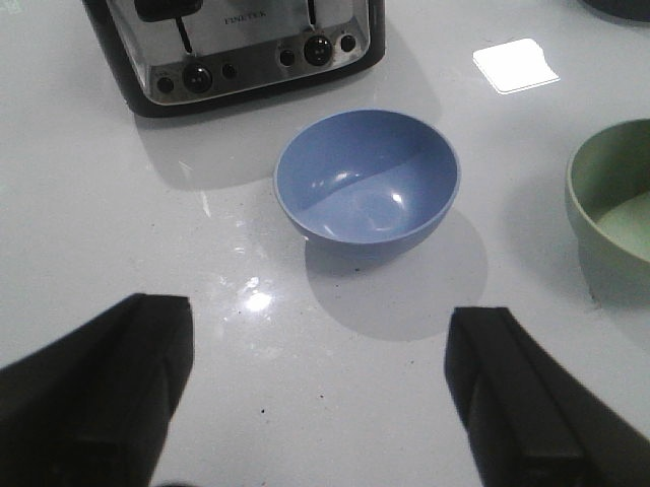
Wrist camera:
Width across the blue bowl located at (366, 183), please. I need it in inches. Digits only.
5.2
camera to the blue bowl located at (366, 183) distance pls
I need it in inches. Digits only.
16.6
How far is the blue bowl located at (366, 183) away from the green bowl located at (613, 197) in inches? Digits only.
7.4
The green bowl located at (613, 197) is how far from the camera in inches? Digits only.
14.9
